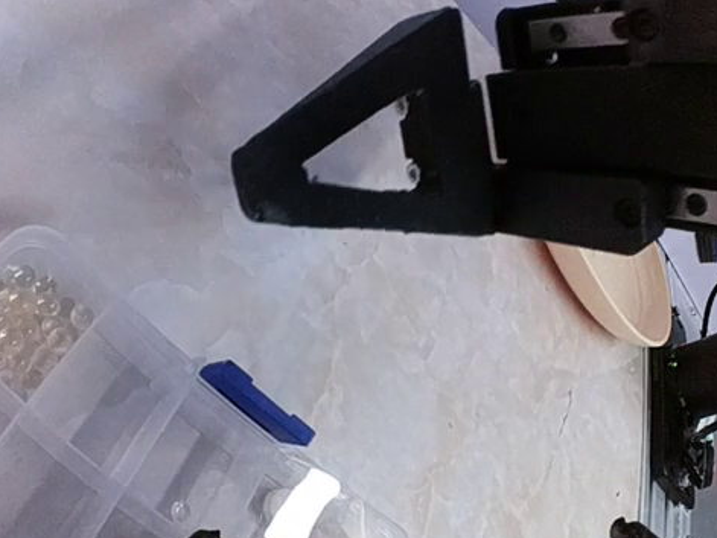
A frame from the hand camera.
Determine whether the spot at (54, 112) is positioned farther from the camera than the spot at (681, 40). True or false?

True.

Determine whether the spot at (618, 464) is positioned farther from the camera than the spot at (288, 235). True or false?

True.

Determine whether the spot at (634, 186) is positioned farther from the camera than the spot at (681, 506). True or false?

False.

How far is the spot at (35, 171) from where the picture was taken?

0.124 metres.

